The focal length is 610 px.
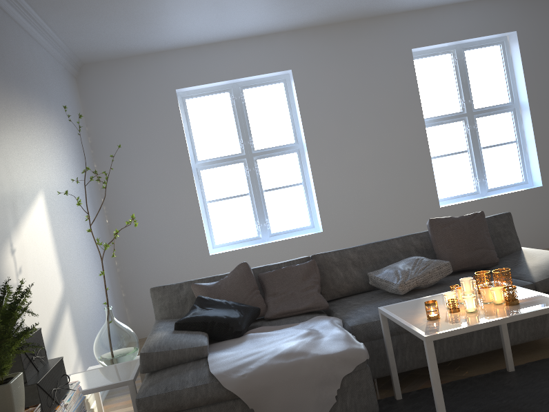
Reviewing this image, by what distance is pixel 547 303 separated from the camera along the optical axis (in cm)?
260

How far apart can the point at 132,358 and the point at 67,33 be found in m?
2.81

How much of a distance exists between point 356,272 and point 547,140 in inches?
148

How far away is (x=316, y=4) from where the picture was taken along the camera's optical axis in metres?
5.60

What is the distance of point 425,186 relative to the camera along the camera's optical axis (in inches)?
257

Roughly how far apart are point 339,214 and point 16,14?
140 inches

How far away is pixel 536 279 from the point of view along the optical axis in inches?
135

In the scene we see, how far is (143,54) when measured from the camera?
20.3 ft

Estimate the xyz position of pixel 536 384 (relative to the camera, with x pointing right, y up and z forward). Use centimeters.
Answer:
(131, -90, 300)

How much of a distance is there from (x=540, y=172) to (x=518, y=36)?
58.9 inches

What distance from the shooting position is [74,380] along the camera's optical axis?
10.9 ft

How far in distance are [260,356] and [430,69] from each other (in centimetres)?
482

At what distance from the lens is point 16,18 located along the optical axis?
4239 mm

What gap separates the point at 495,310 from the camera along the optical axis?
2673 millimetres

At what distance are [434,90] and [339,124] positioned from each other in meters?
1.23

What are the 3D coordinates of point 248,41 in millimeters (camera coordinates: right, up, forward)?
(-262, 1674, 6324)

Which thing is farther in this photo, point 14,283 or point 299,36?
point 299,36

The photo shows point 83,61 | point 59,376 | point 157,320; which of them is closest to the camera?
point 59,376

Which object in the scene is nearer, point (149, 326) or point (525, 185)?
point (149, 326)

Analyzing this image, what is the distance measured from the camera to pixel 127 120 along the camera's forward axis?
6.20 meters

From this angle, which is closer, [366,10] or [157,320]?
[157,320]

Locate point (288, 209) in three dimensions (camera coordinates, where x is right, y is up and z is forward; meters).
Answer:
(0.15, -0.04, 6.63)

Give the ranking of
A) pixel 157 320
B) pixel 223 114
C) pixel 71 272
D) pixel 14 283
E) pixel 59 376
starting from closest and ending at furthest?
1. pixel 59 376
2. pixel 14 283
3. pixel 157 320
4. pixel 71 272
5. pixel 223 114
